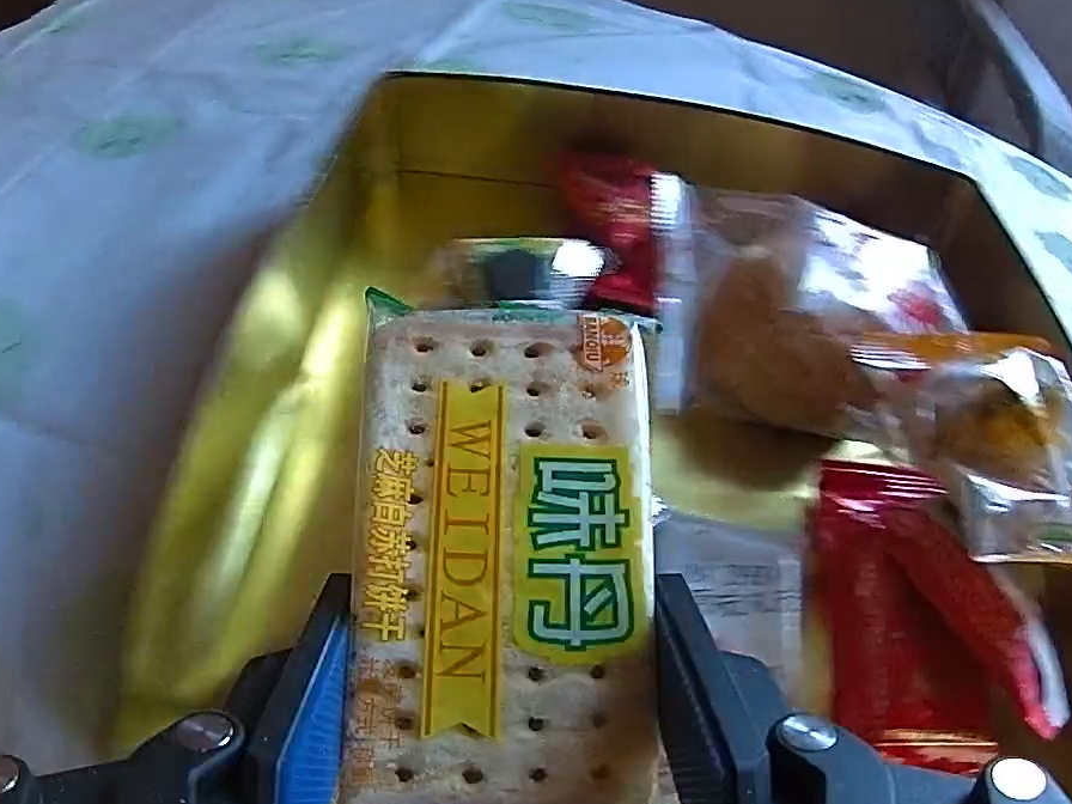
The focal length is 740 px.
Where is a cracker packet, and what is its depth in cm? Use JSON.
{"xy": [503, 711], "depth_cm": 9.9}
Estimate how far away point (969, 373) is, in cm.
18.9
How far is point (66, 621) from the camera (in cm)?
18.4
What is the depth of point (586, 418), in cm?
12.1
